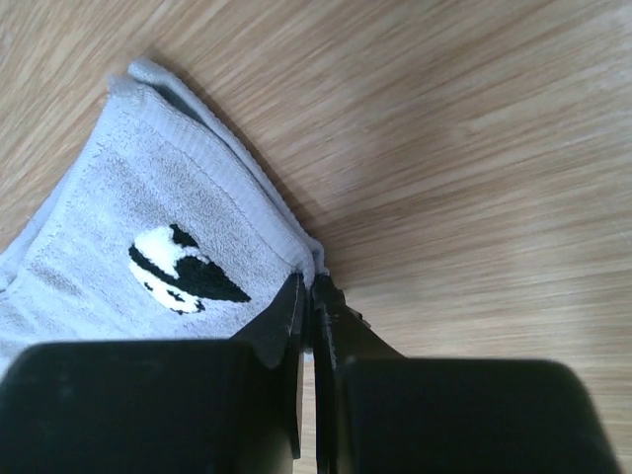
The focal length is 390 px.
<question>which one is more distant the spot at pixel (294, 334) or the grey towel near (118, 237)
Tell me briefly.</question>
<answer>It's the grey towel near (118, 237).</answer>
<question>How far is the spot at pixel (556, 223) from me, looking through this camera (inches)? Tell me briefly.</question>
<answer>Somewhere near 4.0 inches.</answer>
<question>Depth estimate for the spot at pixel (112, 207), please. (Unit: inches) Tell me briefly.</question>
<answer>Approximately 6.3 inches.</answer>
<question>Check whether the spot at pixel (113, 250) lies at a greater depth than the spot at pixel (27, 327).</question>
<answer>Nope.</answer>
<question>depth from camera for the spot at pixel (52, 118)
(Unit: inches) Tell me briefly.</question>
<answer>Somewhere near 6.3 inches.</answer>
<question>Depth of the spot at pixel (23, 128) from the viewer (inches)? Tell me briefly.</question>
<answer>The camera is 6.7 inches from the spot at pixel (23, 128).</answer>
